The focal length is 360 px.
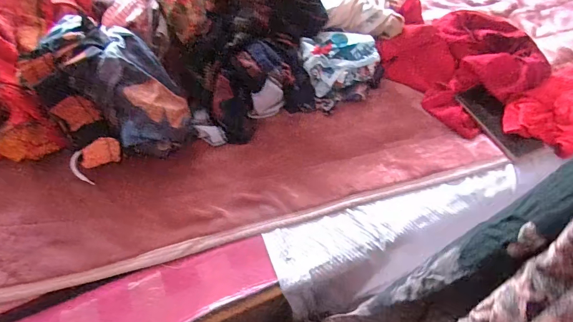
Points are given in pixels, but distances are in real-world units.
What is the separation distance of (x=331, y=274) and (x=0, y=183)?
18.72 inches

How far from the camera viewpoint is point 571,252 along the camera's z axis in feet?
0.533

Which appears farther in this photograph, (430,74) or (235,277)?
(430,74)

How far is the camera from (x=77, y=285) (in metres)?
0.466

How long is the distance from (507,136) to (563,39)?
43.3cm

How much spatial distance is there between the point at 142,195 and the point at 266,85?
259 millimetres

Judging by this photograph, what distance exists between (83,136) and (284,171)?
30.9 centimetres

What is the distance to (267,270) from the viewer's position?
0.493m

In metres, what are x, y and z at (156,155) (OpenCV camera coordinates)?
(-0.195, -0.009, 0.549)

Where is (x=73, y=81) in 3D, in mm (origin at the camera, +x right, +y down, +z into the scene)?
(-308, -115, 527)

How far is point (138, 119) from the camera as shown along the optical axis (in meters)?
0.529

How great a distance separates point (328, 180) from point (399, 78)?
0.285m

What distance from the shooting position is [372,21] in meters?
0.724

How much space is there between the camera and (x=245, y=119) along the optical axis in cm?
62.9

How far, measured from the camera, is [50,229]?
49.3cm

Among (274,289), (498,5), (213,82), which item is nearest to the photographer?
(274,289)

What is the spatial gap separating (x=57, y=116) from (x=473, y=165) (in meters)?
0.665

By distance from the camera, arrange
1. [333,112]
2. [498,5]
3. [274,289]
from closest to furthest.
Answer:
[274,289] < [333,112] < [498,5]

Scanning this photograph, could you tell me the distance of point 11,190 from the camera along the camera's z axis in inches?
19.86

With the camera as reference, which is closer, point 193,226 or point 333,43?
point 193,226

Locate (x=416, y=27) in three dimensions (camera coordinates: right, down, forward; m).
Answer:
(0.266, -0.274, 0.748)

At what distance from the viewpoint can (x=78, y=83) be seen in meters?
0.528

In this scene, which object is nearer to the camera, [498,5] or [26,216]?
[26,216]
